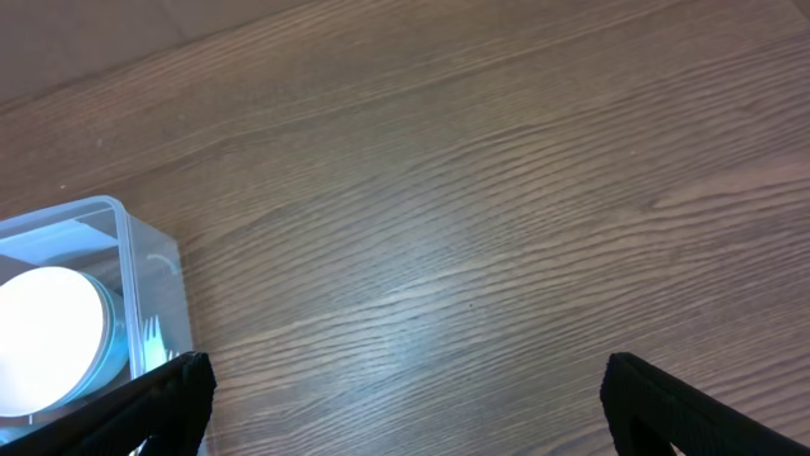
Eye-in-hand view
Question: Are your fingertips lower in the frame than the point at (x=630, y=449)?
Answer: no

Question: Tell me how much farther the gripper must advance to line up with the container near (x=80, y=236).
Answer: approx. 261 mm

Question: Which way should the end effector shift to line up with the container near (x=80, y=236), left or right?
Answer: left

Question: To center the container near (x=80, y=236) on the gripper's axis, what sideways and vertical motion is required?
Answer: left: 296 mm and down: 92 mm

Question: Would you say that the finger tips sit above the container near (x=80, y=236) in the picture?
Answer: no

